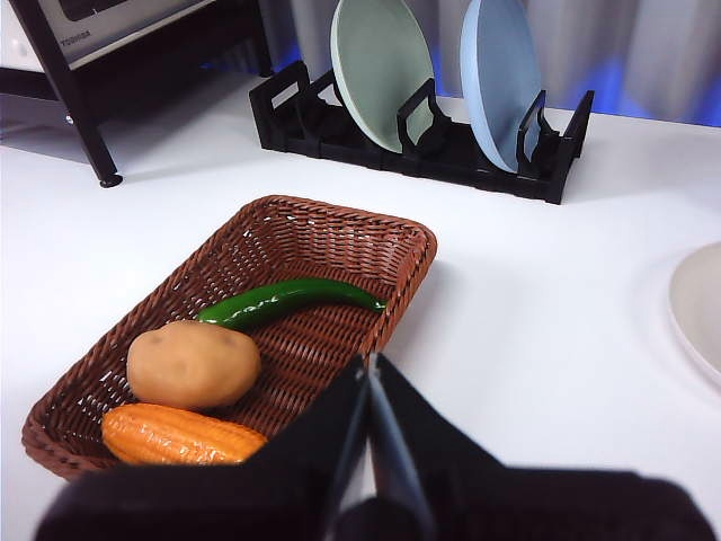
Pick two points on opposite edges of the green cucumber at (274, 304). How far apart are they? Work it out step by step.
Physical span ≈ 14.3 cm
Endpoints: (195, 317), (366, 291)
Span in the image = √((366 − 195)² + (317 − 291)²) = 173 px
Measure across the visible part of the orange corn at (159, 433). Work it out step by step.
Physical span ≈ 10.5 cm
Endpoints: (101, 433), (260, 433)
Span in the image = 260 − 101 = 159 px
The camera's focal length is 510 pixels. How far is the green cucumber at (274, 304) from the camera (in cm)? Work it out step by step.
Distance from the camera = focal length × physical span ÷ span in the image = 510 × 14.3 ÷ 173 = 42.2 cm
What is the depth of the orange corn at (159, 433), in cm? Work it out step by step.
Distance from the camera = focal length × physical span ÷ span in the image = 510 × 10.5 ÷ 159 = 33.7 cm
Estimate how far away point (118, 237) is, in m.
0.584
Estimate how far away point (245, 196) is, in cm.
63.2
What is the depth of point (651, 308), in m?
0.444
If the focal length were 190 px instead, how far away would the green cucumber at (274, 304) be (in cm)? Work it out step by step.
Distance from the camera = focal length × physical span ÷ span in the image = 190 × 14.3 ÷ 173 = 15.7 cm
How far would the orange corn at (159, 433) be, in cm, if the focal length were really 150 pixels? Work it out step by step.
Distance from the camera = focal length × physical span ÷ span in the image = 150 × 10.5 ÷ 159 = 9.9 cm
